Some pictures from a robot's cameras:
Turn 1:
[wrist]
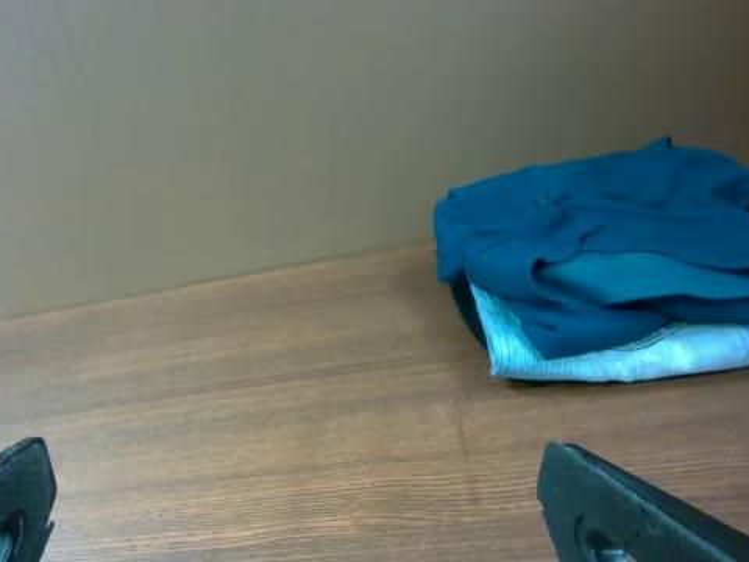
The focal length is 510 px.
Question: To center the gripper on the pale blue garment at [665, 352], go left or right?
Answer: Right

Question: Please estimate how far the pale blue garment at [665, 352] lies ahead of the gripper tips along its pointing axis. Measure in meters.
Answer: Roughly 0.214 meters

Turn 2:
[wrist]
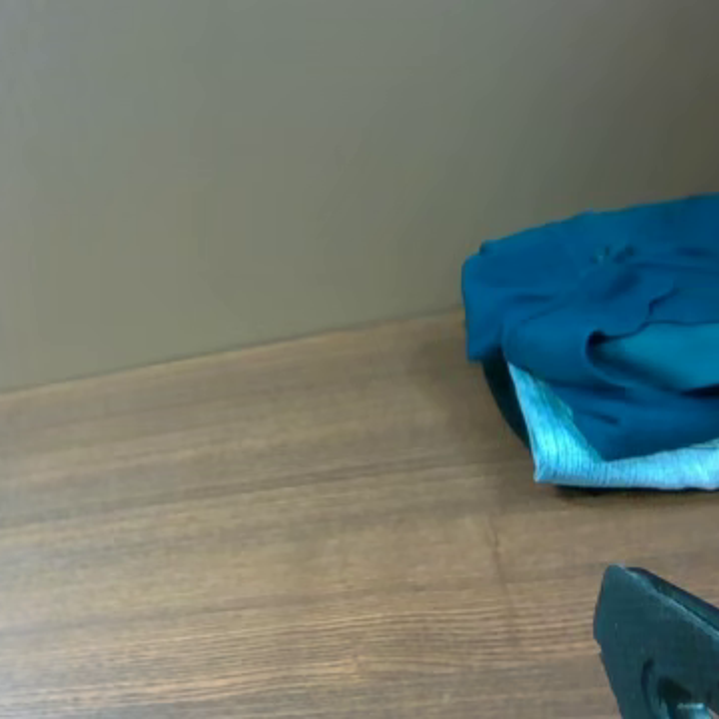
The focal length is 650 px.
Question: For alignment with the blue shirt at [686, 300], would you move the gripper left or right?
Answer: Right

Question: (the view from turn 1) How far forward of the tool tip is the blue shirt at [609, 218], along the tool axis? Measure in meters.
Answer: Roughly 0.296 meters

